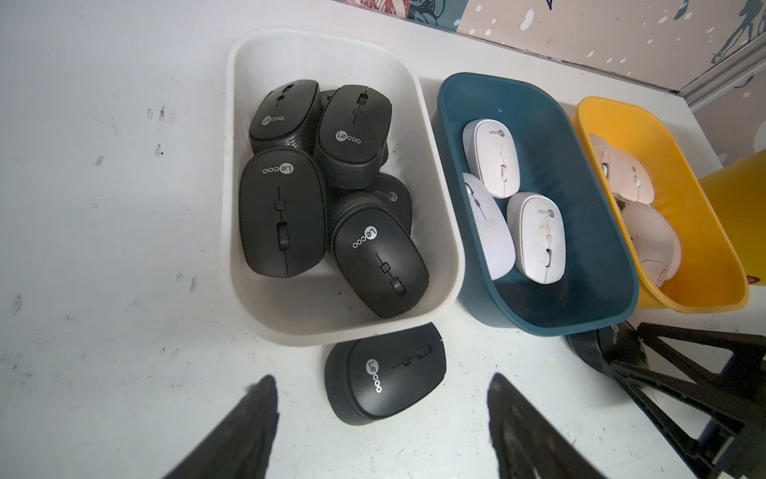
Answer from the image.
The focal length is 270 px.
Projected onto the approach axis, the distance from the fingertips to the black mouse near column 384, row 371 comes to 2.6 in.
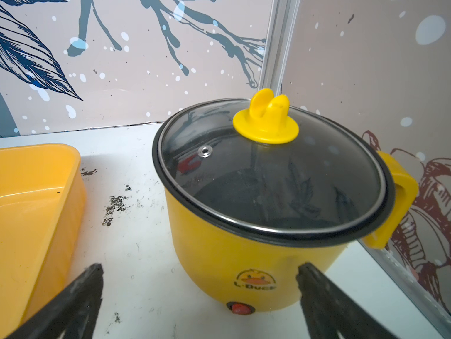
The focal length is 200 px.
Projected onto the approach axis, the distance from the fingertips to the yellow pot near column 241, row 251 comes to 0.7 in.
